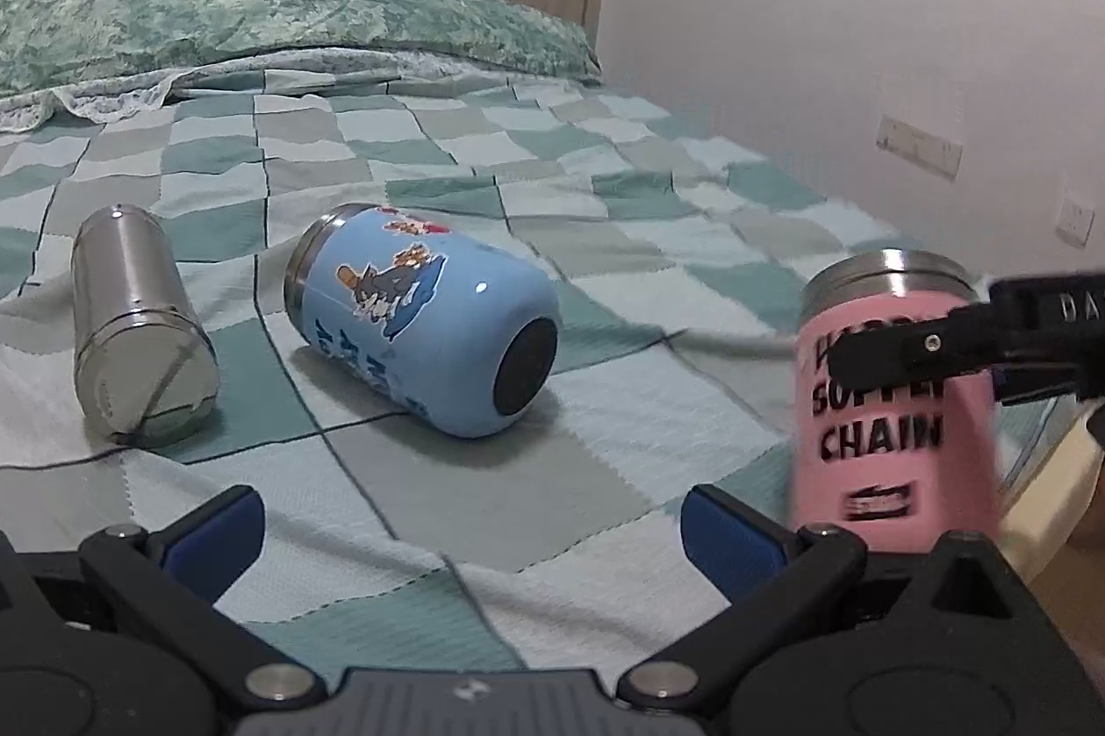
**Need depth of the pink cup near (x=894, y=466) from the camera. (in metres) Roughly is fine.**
0.16 metres, roughly.

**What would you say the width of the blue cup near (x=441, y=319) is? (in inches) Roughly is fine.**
The blue cup near (x=441, y=319): about 3 inches.

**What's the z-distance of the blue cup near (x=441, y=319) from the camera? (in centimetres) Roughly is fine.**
Approximately 26 centimetres.

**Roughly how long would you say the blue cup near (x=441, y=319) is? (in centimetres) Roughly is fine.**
It's 13 centimetres long.

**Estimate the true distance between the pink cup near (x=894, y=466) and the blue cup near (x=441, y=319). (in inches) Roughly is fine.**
~7 inches

